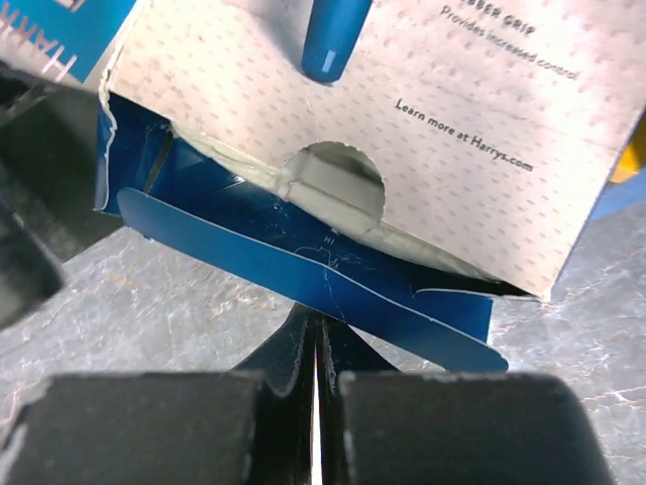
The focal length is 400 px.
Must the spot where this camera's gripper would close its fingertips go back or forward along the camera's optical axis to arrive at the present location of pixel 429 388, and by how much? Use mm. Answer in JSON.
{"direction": "back", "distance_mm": 116}

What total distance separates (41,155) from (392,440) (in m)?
0.14

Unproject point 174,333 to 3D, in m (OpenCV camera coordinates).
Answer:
(-0.178, 0.109, 0.475)

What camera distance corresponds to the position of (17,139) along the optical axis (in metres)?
0.12

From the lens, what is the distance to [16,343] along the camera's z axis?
54.7 cm

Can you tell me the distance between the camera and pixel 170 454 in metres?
0.03

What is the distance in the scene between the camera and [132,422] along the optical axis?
0.103ft

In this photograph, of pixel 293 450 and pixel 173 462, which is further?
pixel 293 450

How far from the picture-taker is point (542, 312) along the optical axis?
364mm

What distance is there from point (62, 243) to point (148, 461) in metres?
0.13

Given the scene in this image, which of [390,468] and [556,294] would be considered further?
[556,294]

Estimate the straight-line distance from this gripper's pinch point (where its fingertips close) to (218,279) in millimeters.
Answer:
336

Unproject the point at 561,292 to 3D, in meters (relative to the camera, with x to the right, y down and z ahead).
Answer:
(0.221, 0.045, 0.360)

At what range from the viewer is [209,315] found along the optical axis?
0.46 m

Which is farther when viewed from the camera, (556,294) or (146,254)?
(146,254)

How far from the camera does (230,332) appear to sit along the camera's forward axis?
0.45 meters

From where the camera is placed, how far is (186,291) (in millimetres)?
475

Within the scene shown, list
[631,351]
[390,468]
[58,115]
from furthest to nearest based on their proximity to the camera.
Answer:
[631,351]
[58,115]
[390,468]

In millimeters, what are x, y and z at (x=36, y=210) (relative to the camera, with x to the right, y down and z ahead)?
(-94, -11, 129)

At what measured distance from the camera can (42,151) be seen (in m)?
0.12

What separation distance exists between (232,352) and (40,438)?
0.44 metres

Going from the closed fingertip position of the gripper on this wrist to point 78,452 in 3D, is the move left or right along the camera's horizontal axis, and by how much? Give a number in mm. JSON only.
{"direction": "left", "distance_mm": 17}

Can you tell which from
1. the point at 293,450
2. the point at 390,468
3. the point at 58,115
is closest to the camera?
the point at 390,468

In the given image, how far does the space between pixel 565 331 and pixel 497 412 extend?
39.2 cm

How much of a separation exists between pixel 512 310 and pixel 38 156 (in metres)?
0.38

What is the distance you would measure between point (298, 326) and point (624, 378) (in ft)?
1.22

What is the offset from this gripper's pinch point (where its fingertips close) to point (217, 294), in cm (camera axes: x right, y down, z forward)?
(-12.0, 3.9, 31.3)
